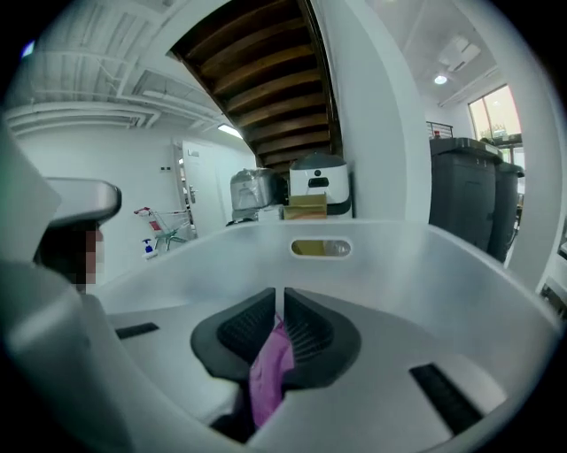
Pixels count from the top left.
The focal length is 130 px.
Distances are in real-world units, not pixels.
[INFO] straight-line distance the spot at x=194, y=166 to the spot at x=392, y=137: 9.6 ft.
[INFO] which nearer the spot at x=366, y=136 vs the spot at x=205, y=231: The spot at x=366, y=136.
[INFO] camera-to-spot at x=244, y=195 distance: 4.5 ft.
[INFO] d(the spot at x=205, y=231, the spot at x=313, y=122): 8.8 ft.
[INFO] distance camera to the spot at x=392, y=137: 1.1 ft.
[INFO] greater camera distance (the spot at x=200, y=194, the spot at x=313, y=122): The spot at x=200, y=194.
